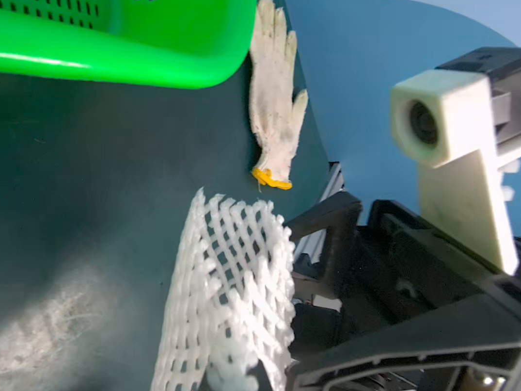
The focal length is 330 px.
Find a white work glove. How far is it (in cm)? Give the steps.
Location: (277, 114)
Edges: (277, 187), (280, 8)
Size in pixels = √((280 − 277)² + (187 − 8)²) = 179 px
Physical size ≈ 21.0 cm
Distance from the camera = focal length × physical size ÷ size in pixels = 330 × 21.0 ÷ 179 = 38.7 cm
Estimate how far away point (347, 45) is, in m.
0.479
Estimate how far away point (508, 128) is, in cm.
12.4
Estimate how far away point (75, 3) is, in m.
0.199
